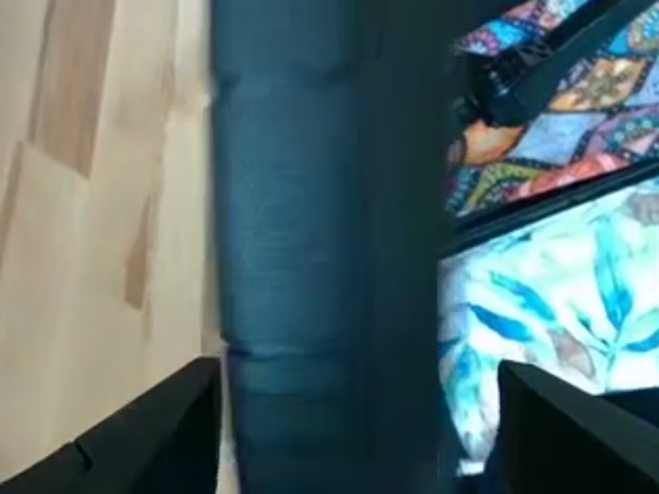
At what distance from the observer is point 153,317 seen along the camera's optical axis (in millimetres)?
369

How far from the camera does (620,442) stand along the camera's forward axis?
7.6 centimetres

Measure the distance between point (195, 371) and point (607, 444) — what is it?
55 millimetres

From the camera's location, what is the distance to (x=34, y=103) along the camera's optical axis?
35.6cm

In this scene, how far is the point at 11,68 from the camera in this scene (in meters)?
0.351

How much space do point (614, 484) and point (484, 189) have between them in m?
2.516

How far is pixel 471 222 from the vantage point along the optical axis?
244.9cm

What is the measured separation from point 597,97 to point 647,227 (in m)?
0.622

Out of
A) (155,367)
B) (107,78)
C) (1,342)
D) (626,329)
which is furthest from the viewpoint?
(626,329)

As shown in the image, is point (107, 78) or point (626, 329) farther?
point (626, 329)

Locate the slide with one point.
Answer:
(335, 271)

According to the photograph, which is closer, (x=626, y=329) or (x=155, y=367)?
(x=155, y=367)

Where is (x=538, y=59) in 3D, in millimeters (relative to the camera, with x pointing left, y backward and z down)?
(-214, -711, -192)

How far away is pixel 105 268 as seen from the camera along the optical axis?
1.156 ft

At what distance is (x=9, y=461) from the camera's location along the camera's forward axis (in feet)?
0.884

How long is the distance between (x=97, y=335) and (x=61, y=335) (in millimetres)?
21

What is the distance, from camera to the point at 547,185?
233.3 centimetres

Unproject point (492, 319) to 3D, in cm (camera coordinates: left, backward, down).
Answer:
(-54.1, -227.2, 24.3)
